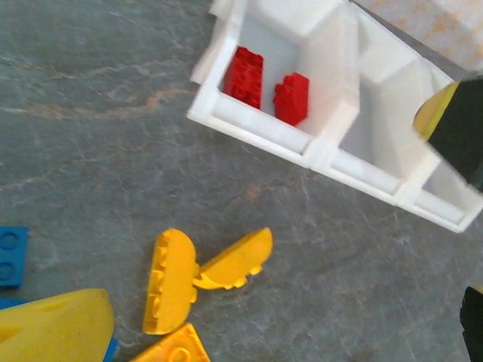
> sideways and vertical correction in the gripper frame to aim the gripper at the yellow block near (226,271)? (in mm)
left by 39 millimeters; down by 95 millimeters
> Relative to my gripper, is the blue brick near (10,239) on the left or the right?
left
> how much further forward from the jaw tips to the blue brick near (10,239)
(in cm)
~8.5 centimeters
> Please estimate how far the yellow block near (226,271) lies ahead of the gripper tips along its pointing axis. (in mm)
~121 millimeters
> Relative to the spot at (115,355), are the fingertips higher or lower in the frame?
higher
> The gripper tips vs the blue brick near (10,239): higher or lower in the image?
lower
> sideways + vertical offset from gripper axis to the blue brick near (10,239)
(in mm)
left by 148 millimeters; down by 44 millimeters
